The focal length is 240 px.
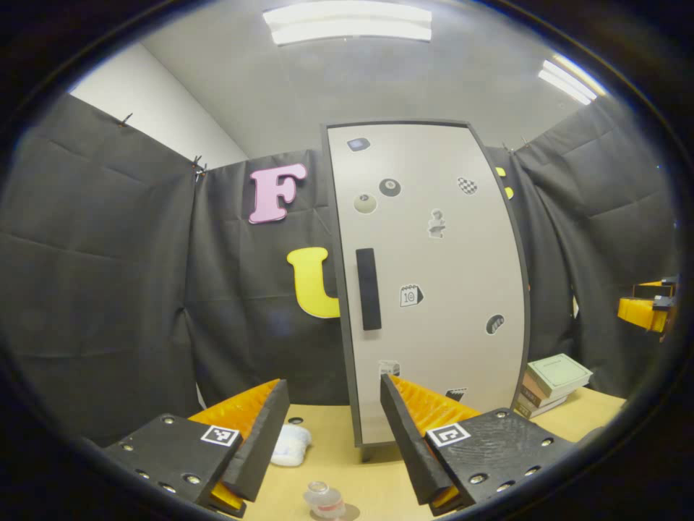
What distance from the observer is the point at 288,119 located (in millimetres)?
2060

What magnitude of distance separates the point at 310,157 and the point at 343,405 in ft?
4.631

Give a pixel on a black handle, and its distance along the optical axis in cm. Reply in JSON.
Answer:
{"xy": [367, 289], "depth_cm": 39.0}

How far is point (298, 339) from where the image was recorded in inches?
35.69

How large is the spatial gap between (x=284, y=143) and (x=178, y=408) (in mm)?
3117

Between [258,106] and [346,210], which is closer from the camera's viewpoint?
[346,210]

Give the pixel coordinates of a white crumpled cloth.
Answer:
[292, 443]

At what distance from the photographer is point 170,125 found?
1.131 meters

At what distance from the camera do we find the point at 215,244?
0.990 metres

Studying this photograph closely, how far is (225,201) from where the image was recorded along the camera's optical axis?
1.061 meters

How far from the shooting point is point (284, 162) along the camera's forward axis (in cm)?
113.5

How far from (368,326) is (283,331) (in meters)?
0.654

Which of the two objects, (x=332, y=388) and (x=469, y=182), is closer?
(x=469, y=182)

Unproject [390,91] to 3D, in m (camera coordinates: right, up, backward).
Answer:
(0.458, 1.867, -1.652)

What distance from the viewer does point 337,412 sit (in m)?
0.770

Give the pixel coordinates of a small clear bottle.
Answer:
(324, 499)

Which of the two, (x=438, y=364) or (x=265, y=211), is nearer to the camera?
(x=438, y=364)

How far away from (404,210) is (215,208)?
1.033 metres

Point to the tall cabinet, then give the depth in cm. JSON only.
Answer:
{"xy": [444, 289], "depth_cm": 39.0}

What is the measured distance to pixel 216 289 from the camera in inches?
36.74

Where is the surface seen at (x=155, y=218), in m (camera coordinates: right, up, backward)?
(-0.882, 0.226, -0.786)

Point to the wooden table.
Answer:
(379,477)
